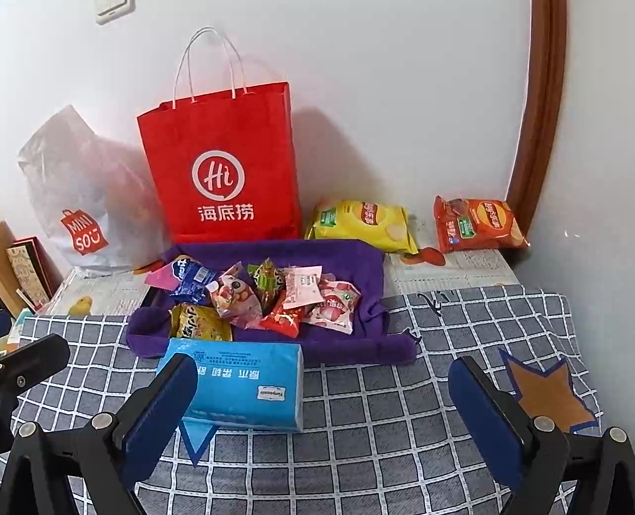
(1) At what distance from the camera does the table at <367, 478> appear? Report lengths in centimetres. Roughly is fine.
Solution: 24 centimetres.
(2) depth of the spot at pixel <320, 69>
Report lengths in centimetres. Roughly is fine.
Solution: 45 centimetres.
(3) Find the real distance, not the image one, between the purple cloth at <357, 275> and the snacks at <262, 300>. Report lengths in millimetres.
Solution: 142 millimetres.
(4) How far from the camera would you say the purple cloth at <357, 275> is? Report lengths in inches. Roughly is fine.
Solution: 18 inches.
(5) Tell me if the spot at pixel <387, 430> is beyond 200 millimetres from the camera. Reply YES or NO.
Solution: YES.
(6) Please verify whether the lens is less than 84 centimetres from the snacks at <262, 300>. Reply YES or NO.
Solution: YES.
